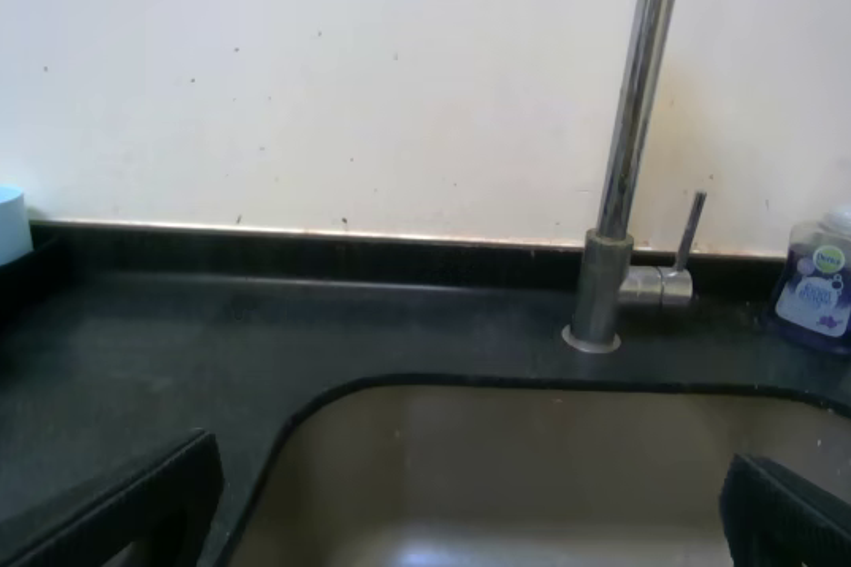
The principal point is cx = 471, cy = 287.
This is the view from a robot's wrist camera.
Query: Assuming camera axes x right, y down, z forward, what's the position vector of the soap bottle with respect to the gripper fingertips, in millimetres?
Result: 302, -57, 323
Query: What would the camera-frame (x right, y down, z forward) coordinates of the faucet be, in millimetres, if you shifted the origin to the gripper's fingertips?
Result: 114, -37, 309
